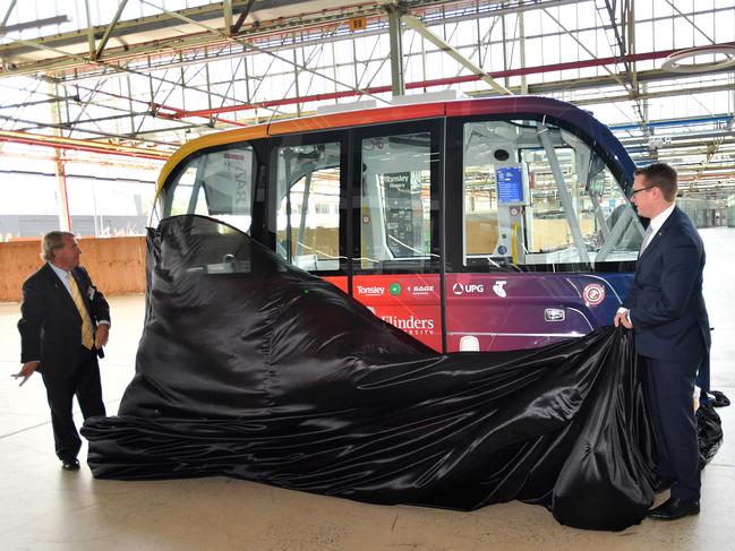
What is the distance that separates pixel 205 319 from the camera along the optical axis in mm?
4192

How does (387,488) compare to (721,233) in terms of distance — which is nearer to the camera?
(387,488)

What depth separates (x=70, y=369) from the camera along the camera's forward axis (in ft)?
15.0

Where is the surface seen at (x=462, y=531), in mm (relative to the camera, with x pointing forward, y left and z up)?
(3406, -514, -1383)

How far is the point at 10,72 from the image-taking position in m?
11.5

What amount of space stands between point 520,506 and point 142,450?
97.1 inches

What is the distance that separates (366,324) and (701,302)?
201cm

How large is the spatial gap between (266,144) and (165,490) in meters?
2.98

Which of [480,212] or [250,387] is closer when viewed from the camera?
[250,387]

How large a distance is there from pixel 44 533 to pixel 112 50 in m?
9.17

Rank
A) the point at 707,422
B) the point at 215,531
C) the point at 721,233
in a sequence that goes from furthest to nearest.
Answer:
the point at 721,233
the point at 707,422
the point at 215,531

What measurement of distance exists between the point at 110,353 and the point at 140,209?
2593 cm

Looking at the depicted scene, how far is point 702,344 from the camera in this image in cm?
334

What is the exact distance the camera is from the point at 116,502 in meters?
3.98

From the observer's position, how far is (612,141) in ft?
15.0

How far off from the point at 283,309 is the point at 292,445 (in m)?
0.86

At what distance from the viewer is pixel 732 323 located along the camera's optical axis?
974 centimetres

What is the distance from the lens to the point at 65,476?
449cm

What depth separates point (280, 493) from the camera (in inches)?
159

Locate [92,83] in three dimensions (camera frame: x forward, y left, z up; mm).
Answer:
(20821, 9085, 6356)

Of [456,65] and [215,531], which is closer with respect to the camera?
[215,531]

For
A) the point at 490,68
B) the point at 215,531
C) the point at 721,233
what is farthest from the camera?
the point at 721,233

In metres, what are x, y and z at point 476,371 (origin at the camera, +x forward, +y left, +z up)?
(3.67, -0.63, -0.56)
